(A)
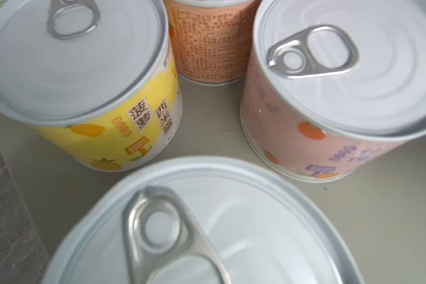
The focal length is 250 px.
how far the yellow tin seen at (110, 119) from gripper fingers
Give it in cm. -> roughly 5.8 centimeters
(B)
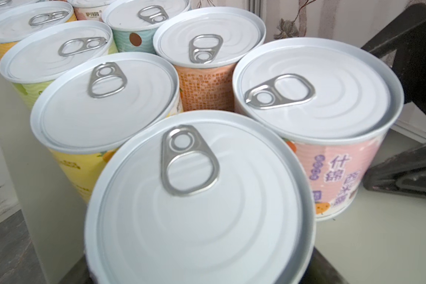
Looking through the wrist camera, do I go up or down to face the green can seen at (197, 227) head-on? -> up
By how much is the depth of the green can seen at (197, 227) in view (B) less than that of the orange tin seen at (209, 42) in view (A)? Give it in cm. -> 4.7 centimeters
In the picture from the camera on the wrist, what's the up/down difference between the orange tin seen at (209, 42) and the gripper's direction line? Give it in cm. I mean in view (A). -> 5.9 centimeters up
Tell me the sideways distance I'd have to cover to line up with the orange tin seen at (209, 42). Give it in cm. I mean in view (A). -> 0.5 centimeters to the right
